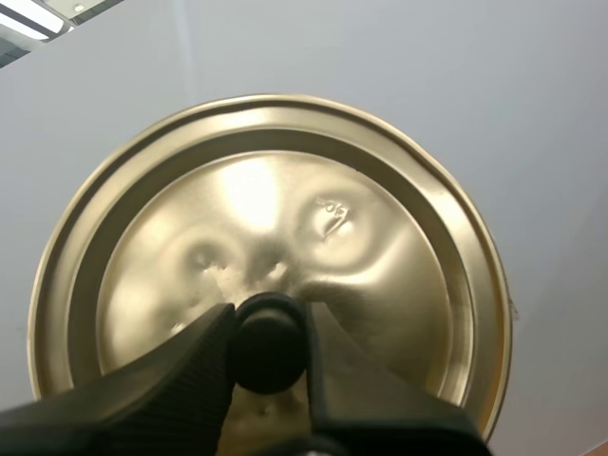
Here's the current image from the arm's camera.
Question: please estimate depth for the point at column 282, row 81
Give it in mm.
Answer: approximately 398 mm

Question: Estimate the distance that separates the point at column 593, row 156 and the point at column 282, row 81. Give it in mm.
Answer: approximately 365 mm

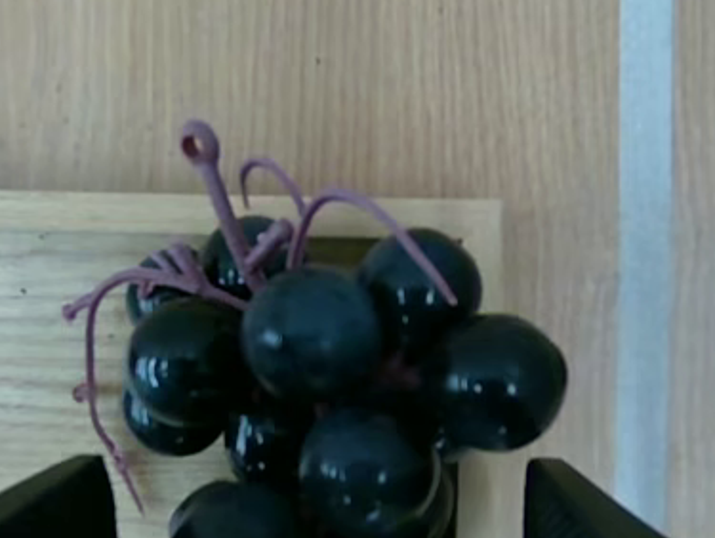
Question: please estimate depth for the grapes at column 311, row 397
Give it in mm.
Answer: approximately 110 mm

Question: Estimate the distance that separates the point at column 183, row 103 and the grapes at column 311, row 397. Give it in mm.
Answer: approximately 92 mm

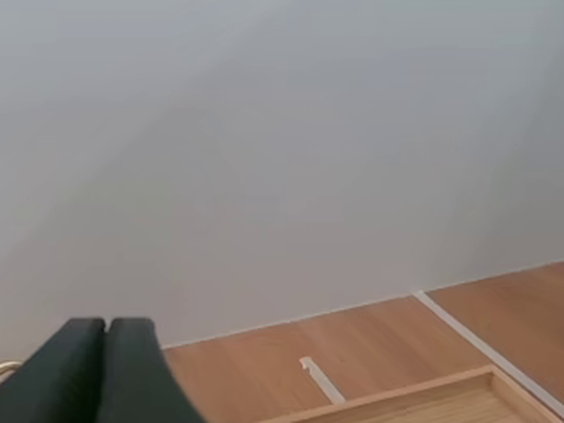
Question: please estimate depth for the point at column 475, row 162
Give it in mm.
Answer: approximately 736 mm

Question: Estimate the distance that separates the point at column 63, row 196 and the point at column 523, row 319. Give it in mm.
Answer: approximately 468 mm

